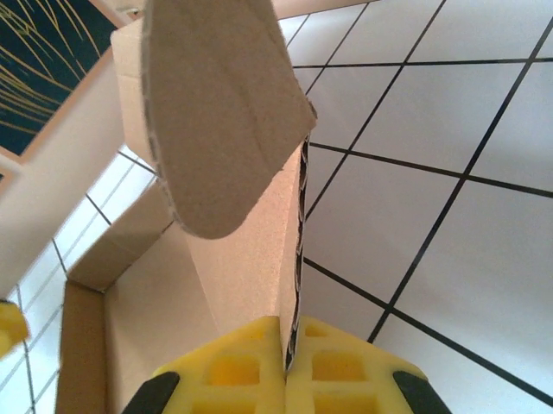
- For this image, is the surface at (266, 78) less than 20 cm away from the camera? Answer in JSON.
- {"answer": true}
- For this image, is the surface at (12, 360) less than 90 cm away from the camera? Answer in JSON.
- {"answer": true}
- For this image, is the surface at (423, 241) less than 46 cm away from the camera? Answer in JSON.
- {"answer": true}
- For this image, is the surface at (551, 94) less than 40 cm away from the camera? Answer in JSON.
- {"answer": true}
